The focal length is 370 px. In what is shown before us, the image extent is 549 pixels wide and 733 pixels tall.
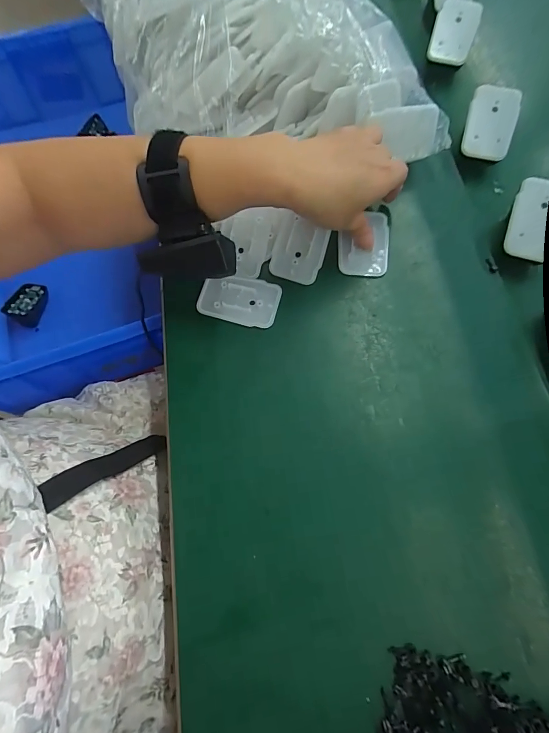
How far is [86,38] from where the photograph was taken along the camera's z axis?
626 mm

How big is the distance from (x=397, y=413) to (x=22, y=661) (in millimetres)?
262

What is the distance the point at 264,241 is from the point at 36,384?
35.7cm

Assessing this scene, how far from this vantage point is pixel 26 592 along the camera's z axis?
0.189 meters

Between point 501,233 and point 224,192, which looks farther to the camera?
point 501,233

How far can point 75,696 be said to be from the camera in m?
0.243

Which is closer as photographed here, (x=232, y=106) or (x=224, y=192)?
(x=224, y=192)

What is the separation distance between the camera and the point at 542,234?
313 mm

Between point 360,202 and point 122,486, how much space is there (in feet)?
0.984

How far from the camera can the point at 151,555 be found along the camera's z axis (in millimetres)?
309

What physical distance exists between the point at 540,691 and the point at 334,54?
45.3cm

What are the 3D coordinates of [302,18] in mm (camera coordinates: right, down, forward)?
(21, -261, 282)

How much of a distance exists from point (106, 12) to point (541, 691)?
64.7 centimetres

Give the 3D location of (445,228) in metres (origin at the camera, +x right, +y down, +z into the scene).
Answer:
(0.156, -0.126, 0.343)

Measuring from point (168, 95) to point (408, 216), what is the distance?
239 millimetres

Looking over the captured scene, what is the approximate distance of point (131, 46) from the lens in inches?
13.81

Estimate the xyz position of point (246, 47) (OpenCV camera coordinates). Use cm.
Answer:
(-2.3, -26.2, 30.8)

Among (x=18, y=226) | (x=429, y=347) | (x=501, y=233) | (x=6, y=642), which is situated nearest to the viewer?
(x=6, y=642)

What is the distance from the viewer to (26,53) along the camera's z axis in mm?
633

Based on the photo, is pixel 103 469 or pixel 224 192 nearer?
pixel 224 192

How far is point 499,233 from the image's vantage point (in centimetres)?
33.5

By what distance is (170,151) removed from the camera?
0.266 meters

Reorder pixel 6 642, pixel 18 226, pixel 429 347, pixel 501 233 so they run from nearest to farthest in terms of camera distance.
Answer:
pixel 6 642
pixel 18 226
pixel 429 347
pixel 501 233
